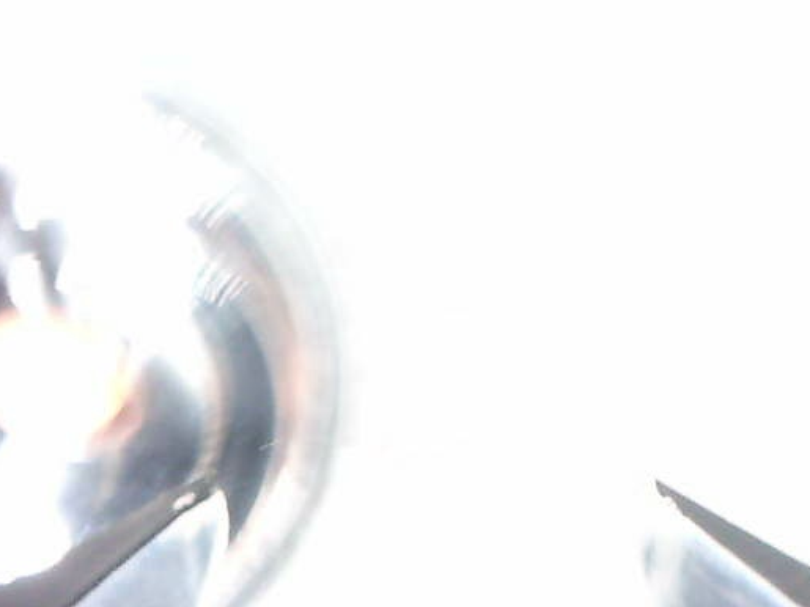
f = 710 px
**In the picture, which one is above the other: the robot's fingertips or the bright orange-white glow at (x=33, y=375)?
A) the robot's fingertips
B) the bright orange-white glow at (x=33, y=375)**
B

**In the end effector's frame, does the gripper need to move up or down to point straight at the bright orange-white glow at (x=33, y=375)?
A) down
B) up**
A

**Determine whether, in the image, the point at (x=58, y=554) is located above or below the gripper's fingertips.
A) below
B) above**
A

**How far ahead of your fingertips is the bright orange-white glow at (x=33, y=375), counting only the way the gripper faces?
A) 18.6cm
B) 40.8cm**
A

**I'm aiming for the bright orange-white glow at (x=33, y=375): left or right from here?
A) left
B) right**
A

